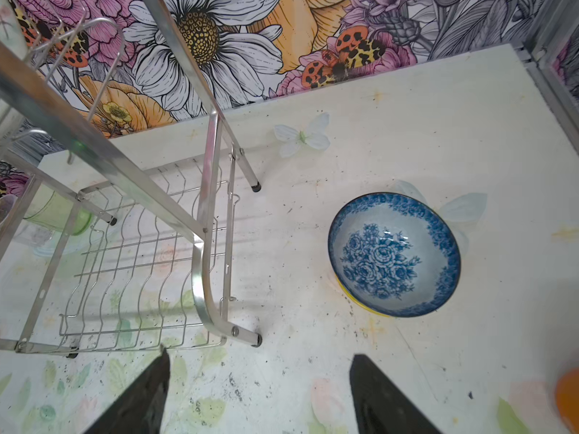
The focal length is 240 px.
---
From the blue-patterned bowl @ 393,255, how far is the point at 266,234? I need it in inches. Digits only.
6.9

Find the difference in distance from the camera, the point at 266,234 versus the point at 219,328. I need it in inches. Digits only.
6.5

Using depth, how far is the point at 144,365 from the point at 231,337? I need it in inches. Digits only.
7.5

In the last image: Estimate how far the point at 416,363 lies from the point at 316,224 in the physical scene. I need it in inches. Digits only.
7.5

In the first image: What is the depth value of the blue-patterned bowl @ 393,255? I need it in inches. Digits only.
11.3

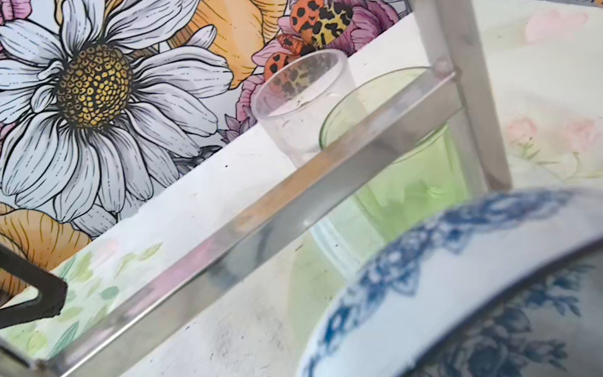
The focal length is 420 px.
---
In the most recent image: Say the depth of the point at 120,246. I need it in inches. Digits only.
18.6

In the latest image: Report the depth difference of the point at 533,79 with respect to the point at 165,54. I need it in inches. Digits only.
-6.9

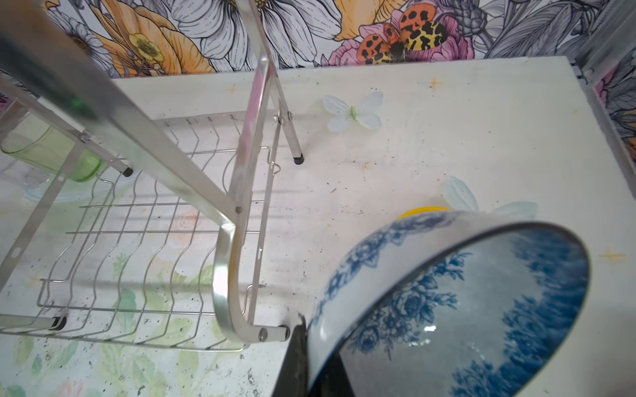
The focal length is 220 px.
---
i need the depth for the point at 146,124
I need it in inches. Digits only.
3.1

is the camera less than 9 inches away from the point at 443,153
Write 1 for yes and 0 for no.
0

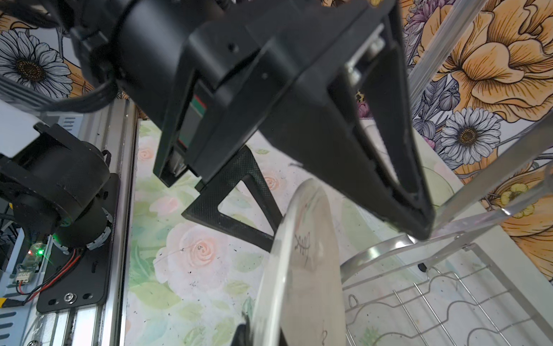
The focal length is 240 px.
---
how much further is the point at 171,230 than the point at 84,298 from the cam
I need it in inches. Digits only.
3.4

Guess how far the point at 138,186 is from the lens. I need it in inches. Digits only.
15.2

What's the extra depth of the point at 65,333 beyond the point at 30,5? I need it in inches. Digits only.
5.4

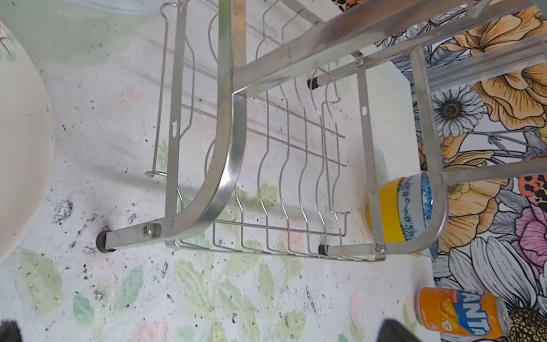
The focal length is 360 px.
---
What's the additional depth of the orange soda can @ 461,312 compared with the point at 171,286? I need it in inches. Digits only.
13.4

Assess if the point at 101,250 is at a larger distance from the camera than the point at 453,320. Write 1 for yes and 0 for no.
0

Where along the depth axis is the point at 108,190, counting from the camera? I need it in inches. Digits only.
10.8

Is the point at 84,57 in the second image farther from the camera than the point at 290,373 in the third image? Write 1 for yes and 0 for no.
1

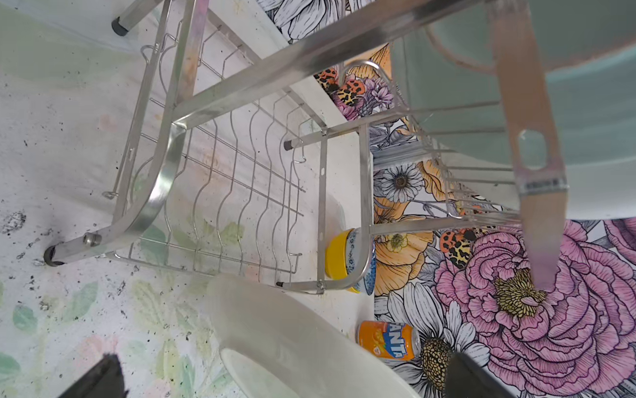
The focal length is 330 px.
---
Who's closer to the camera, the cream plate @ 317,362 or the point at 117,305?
cream plate @ 317,362

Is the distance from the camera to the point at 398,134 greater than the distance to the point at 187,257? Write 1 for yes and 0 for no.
1

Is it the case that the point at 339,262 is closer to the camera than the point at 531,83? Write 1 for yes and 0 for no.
0

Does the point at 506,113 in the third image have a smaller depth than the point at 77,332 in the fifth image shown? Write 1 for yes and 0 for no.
0

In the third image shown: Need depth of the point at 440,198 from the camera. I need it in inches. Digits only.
11.6

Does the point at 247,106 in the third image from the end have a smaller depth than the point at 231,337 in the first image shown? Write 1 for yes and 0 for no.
1

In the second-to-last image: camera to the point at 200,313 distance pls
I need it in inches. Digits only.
13.1

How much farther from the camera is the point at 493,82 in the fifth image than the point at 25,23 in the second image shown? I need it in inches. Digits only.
17.3

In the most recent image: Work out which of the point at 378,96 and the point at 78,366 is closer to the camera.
point at 78,366

